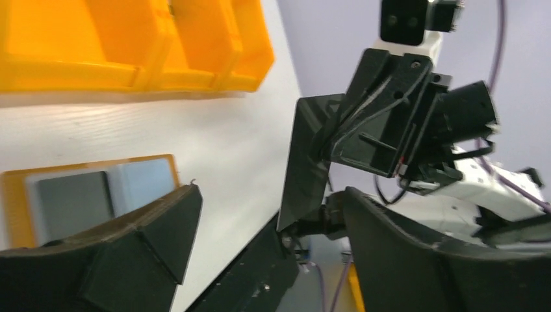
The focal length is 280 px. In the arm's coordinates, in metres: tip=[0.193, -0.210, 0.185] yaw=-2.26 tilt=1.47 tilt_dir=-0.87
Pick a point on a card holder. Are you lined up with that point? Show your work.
Card holder: pixel (12, 201)
Going straight down, the gripper lands at: (75, 225)
Error right in the picture ≈ -0.045 m
Error up in the picture ≈ 0.006 m
Picture right, in the arm's axes = (cos(yaw), sin(yaw)) = (cos(-2.26), sin(-2.26)) = (-0.636, -0.772)
Picture up, in the arm's axes = (-sin(yaw), cos(yaw)) = (0.772, -0.636)
Move = error right × picture right + error up × picture up = -0.045 × (-0.636, -0.772) + 0.006 × (0.772, -0.636) = (0.033, 0.031) m
Goal = tip + move = (0.193, -0.210) + (0.033, 0.031) = (0.226, -0.179) m
Length of the move = √(0.033² + 0.031²) = 0.045 m
Lined up (within 0.02 m)? 0.045 ≥ 0.02, so no
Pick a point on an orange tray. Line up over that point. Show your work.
Orange tray: pixel (78, 75)
Going straight down, the gripper lands at: (75, 225)
Error right in the picture ≈ -0.053 m
Error up in the picture ≈ 0.097 m
Picture right, in the arm's axes = (cos(yaw), sin(yaw)) = (cos(-2.26), sin(-2.26)) = (-0.636, -0.772)
Picture up, in the arm's axes = (-sin(yaw), cos(yaw)) = (0.772, -0.636)
Move = error right × picture right + error up × picture up = -0.053 × (-0.636, -0.772) + 0.097 × (0.772, -0.636) = (0.109, -0.021) m
Goal = tip + move = (0.193, -0.210) + (0.109, -0.021) = (0.302, -0.231) m
Length of the move = √(0.109² + (-0.021)²) = 0.111 m
Already lined up (within 0.02 m)? 0.111 ≥ 0.02, so no
